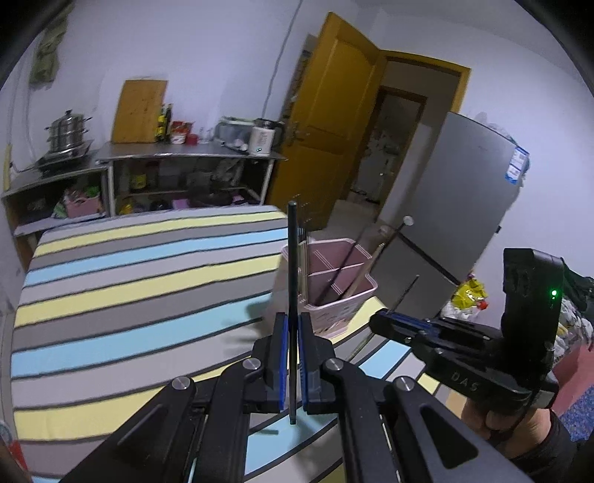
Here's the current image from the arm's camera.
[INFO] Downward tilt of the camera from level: 30 degrees
